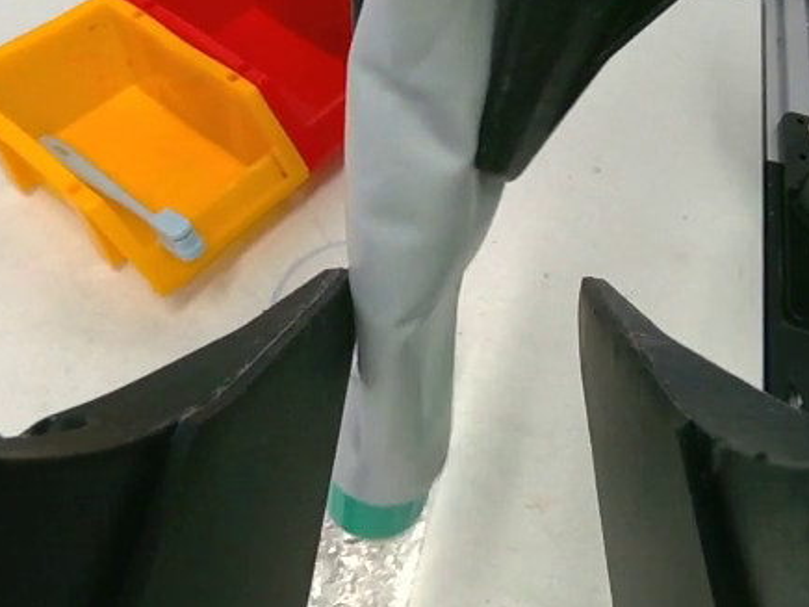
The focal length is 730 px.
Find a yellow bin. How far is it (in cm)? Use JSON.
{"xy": [28, 86], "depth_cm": 46.3}
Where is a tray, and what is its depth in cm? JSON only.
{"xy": [362, 600], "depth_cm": 35.7}
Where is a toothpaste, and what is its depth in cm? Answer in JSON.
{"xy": [409, 199], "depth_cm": 11.8}
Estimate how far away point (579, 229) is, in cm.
51.0
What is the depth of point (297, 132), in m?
0.468
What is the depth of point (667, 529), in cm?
7.1
